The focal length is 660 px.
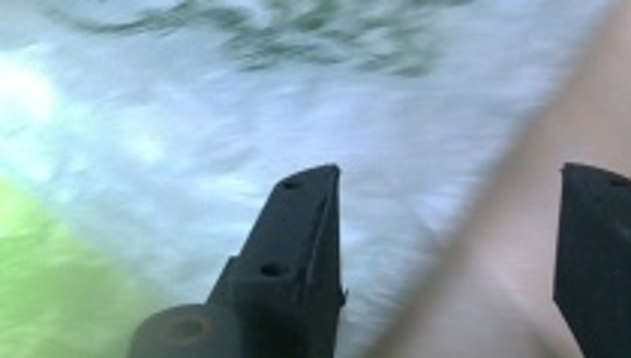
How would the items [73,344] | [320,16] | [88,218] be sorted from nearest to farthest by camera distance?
[73,344]
[88,218]
[320,16]

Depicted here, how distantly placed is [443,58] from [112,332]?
94 mm

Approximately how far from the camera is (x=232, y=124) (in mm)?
154

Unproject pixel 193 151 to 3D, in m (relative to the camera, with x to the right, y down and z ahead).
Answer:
(-0.027, -0.006, 0.151)

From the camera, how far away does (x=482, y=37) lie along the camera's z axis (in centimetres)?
15.7

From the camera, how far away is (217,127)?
0.505 ft

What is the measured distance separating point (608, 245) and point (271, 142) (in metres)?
0.086

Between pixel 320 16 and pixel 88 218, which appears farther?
pixel 320 16

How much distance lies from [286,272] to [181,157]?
0.272 ft

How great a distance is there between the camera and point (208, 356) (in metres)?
0.063

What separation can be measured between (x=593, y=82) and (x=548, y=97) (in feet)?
0.039

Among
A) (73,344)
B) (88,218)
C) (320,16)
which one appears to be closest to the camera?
(73,344)

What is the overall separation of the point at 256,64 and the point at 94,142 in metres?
0.041

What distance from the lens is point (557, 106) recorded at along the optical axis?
14.4 cm

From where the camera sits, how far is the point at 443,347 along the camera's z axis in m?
0.121

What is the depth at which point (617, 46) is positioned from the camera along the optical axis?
0.492 ft

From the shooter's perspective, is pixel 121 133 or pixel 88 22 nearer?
pixel 121 133

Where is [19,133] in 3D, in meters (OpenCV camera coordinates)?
(-0.065, -0.010, 0.154)

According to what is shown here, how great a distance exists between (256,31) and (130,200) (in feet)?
0.177

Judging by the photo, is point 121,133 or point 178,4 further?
point 178,4

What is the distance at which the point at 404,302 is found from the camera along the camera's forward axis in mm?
126

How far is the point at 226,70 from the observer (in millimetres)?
162

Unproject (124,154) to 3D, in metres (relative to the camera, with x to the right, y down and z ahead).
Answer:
(-0.041, -0.005, 0.148)
